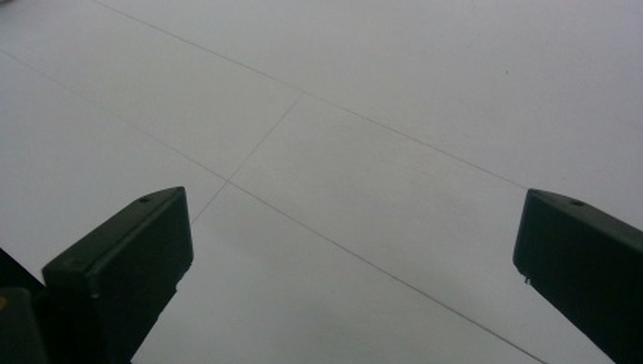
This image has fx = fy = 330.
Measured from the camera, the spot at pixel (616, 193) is 20.4 cm away.
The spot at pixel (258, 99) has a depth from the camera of 25.4 cm.
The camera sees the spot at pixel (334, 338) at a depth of 17.1 cm.
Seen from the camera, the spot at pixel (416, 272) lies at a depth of 18.6 cm.
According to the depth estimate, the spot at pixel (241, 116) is 24.6 cm from the camera.
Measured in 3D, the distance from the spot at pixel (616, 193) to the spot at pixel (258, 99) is 24.8 cm.
